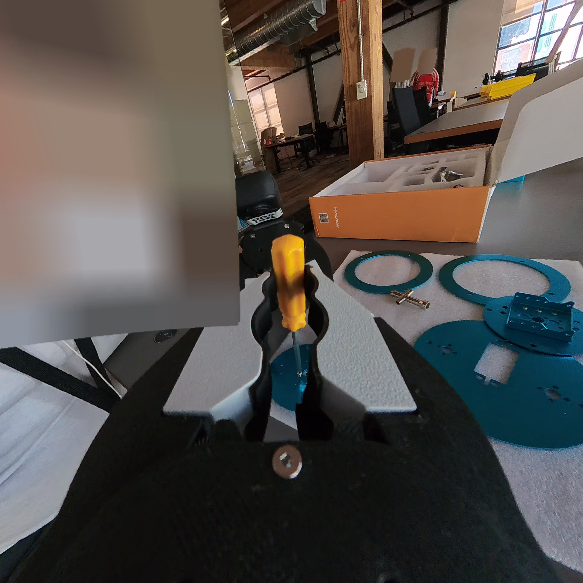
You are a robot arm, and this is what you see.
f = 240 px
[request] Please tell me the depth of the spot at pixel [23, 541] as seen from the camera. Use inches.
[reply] Estimated at 11.6 in.
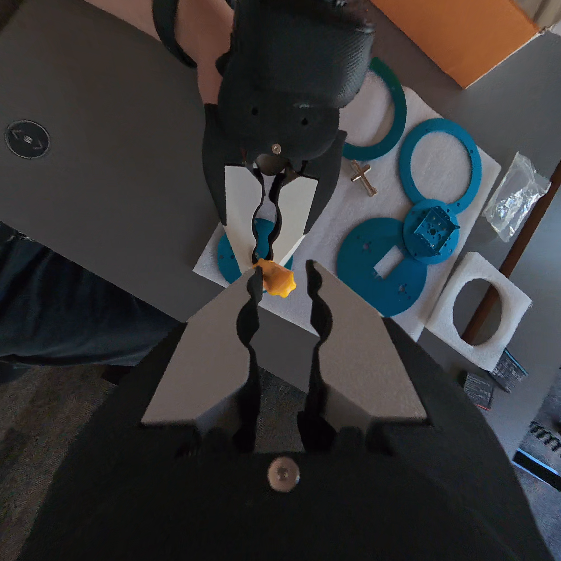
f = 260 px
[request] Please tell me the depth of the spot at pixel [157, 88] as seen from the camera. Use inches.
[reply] Estimated at 10.8 in.
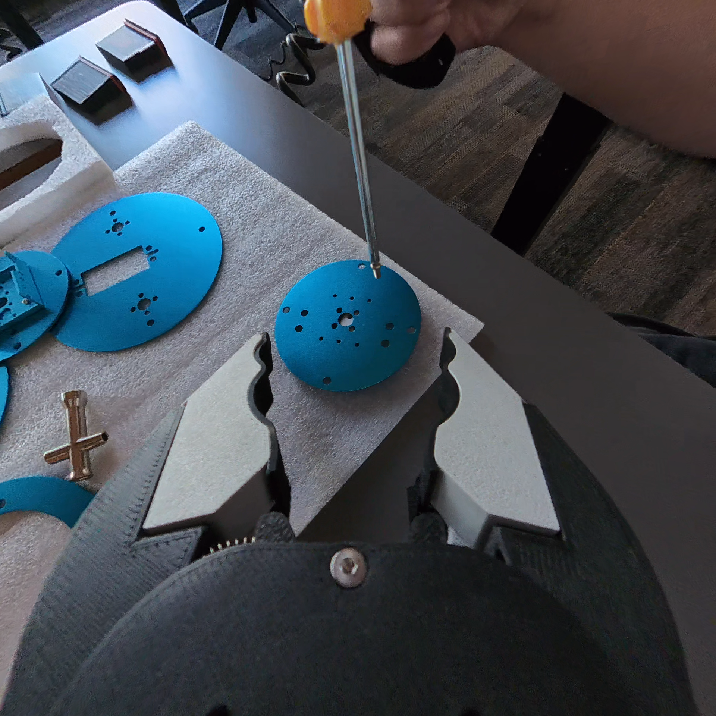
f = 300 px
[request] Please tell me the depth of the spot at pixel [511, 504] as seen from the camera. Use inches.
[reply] Estimated at 2.5 in.
